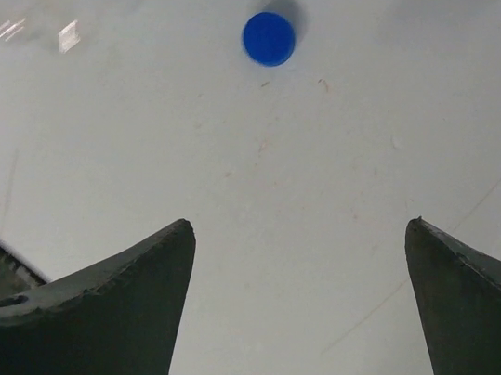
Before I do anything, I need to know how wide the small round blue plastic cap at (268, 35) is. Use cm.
Close to 3.0 cm.
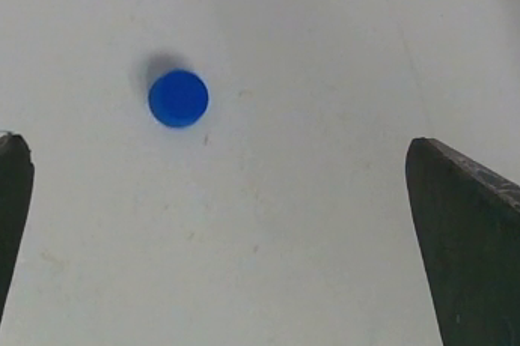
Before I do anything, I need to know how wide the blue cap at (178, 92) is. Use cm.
Close to 3.0 cm.
